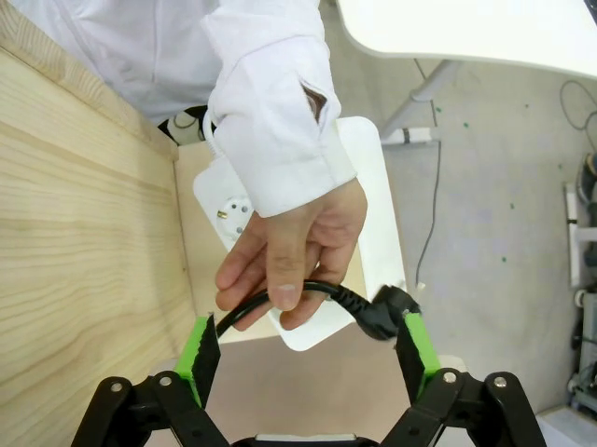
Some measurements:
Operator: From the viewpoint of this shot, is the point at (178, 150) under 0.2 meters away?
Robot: nope
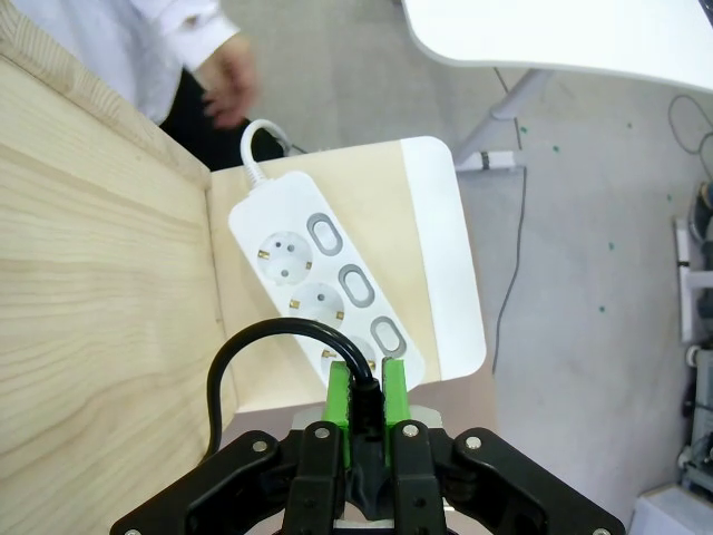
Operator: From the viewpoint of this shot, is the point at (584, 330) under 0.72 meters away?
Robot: nope
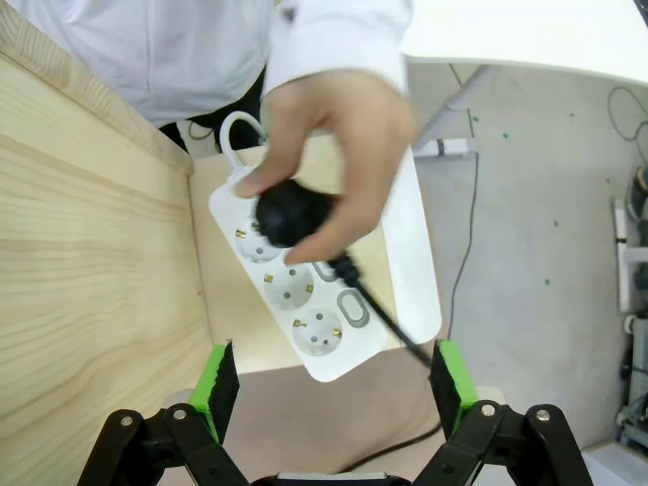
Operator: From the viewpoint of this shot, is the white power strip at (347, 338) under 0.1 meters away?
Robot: nope
